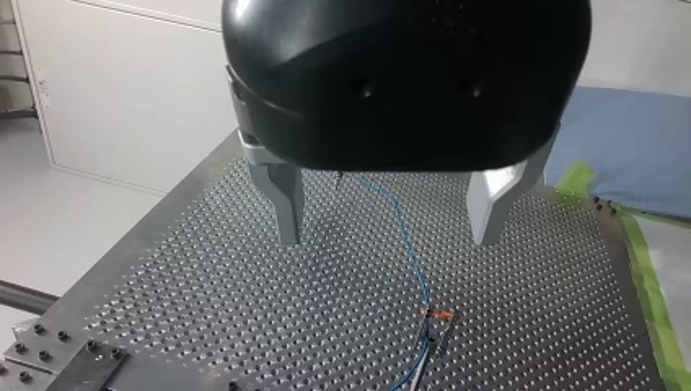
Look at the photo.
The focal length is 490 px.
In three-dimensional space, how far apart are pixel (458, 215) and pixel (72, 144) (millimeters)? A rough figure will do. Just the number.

1630

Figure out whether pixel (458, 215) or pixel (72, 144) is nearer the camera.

pixel (458, 215)

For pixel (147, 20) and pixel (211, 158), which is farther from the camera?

pixel (147, 20)

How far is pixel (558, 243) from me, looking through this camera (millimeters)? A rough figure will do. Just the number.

895

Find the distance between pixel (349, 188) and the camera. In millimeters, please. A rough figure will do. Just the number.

945

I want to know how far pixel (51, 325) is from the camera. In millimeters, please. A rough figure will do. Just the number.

592

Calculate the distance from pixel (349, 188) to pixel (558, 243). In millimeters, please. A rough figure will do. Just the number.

393

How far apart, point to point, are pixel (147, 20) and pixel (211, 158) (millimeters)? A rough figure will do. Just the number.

848

